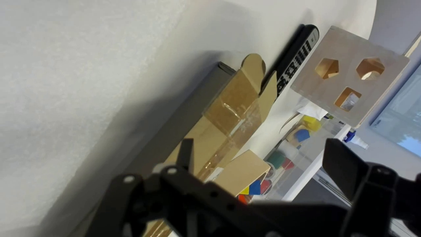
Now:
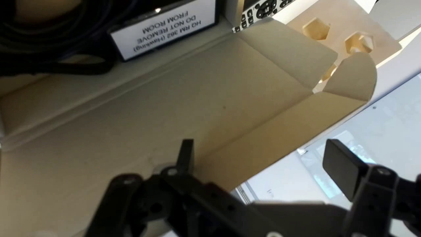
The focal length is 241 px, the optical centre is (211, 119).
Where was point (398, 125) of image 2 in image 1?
out of view
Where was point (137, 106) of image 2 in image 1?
hidden
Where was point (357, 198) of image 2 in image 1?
on the gripper
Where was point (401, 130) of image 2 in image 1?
out of view
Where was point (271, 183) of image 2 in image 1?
hidden
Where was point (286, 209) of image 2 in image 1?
on the gripper
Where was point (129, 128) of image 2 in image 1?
hidden
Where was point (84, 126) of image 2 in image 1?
hidden
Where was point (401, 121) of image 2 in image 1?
out of view
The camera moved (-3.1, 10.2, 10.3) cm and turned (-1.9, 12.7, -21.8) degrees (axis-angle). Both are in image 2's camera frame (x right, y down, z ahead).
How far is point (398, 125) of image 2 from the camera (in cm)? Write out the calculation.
Same point in image 1: out of view, so can't triangulate
Estimated depth: about 248.7 cm
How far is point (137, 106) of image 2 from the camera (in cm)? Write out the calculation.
Same point in image 1: hidden, so can't triangulate
Estimated depth: about 23.8 cm
